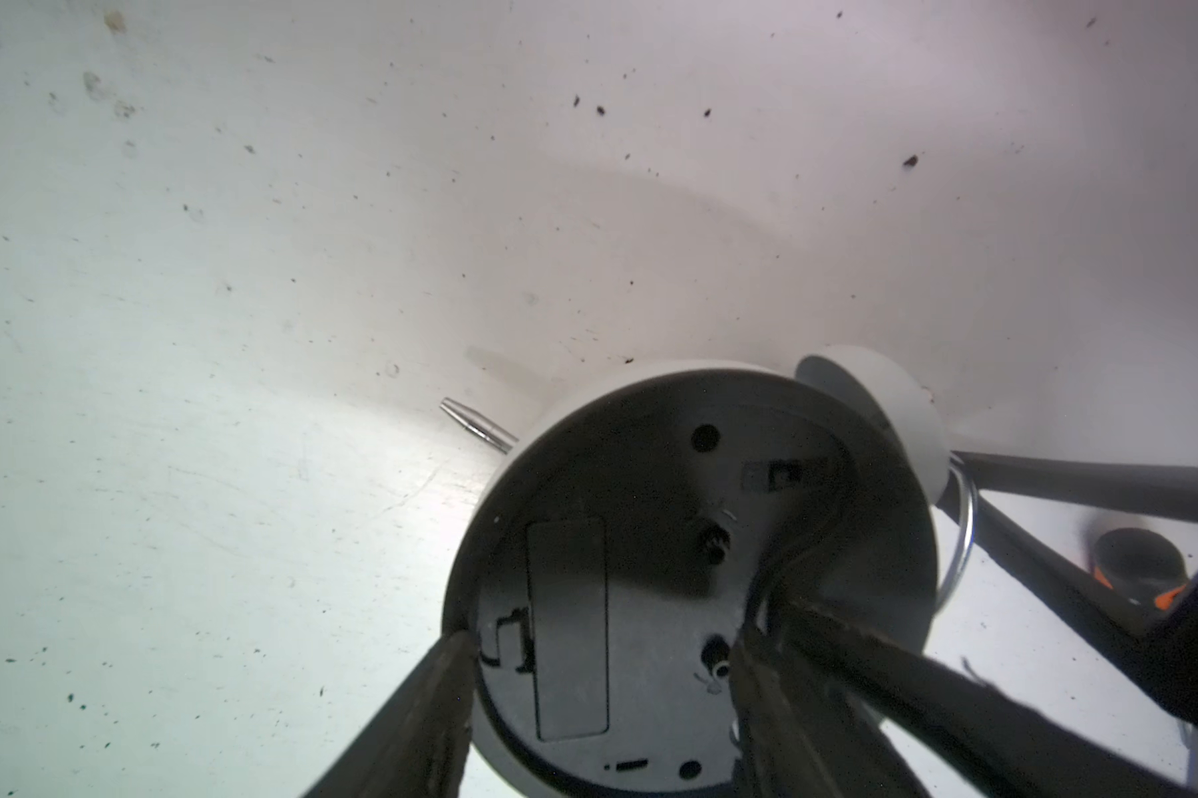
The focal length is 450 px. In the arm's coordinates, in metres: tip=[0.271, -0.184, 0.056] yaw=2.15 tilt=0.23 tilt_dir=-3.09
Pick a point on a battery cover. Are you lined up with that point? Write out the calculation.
Battery cover: pixel (568, 622)
Where the gripper would land: (601, 633)
Gap right in the picture ≈ -0.008 m
Gap up in the picture ≈ 0.003 m
Picture right, in the arm's axes = (cos(yaw), sin(yaw)) = (cos(2.15), sin(2.15)) = (-0.547, 0.837)
Picture up, in the arm's axes = (-sin(yaw), cos(yaw)) = (-0.837, -0.547)
Move = gap right · picture right + gap up · picture up = -0.008 · (-0.547, 0.837) + 0.003 · (-0.837, -0.547) = (0.002, -0.008) m
Goal = tip + move = (0.271, -0.184) + (0.002, -0.008) = (0.273, -0.192) m
Length of the move = √(0.002² + (-0.008)²) = 0.008 m
Lined up (within 0.02 m)? 0.008 < 0.02, so yes
